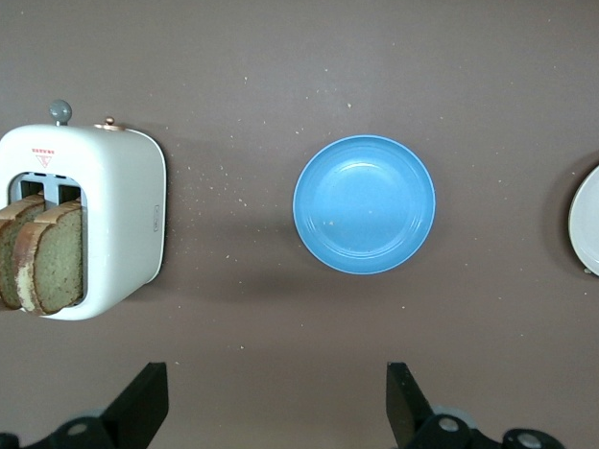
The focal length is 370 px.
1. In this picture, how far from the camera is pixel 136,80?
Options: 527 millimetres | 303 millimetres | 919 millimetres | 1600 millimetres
527 millimetres
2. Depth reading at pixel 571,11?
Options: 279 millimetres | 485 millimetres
485 millimetres
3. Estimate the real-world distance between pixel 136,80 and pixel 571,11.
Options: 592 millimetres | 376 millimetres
592 millimetres
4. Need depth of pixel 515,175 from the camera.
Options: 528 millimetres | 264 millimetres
528 millimetres
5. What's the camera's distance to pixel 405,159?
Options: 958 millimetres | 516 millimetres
516 millimetres
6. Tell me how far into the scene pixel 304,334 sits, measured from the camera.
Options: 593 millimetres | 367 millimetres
593 millimetres
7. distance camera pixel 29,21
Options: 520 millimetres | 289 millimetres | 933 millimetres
520 millimetres
